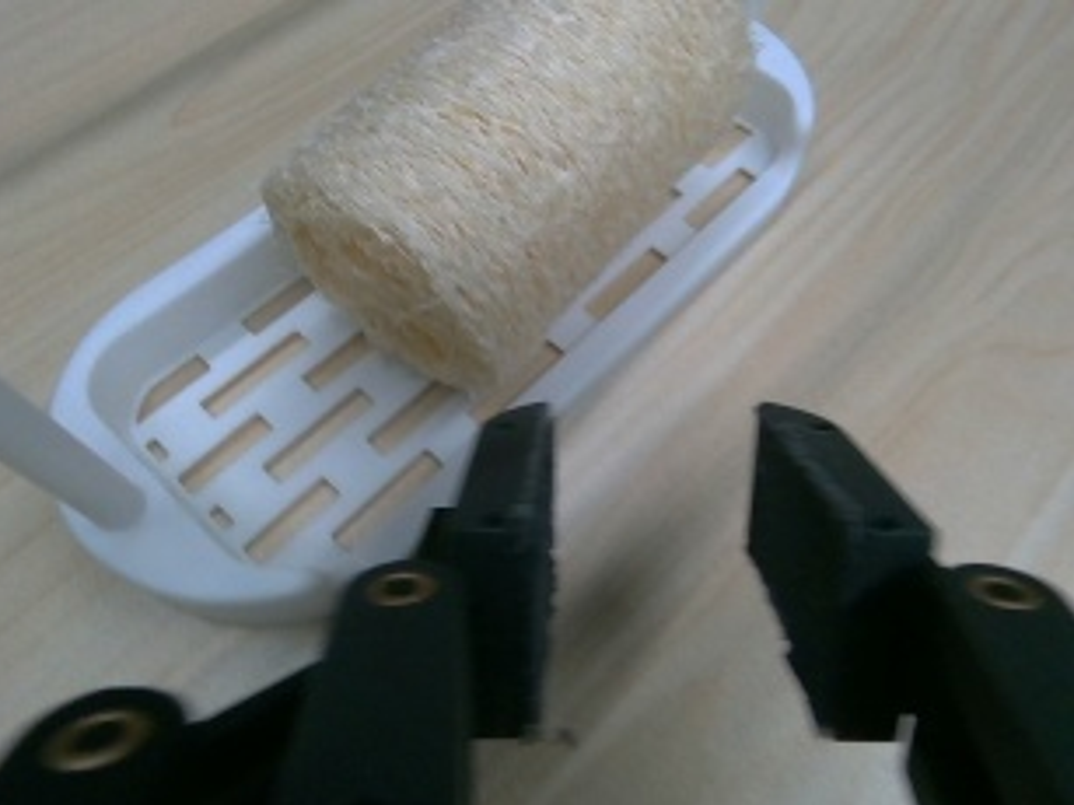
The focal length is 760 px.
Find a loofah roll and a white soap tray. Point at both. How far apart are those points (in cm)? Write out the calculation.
Loofah roll: at (523, 166), depth ≈ 10.8 cm
White soap tray: at (222, 449), depth ≈ 13.3 cm
Difference in the image plane ≈ 6.9 cm
Depth difference = 13.3 − 10.8 = 2.5 cm
Total distance = √(difference in the image plane² + depth difference²) = √(6.9² + 2.5²) = 7.3 cm
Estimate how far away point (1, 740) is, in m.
0.112
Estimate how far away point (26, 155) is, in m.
0.161
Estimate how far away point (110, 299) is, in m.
0.147
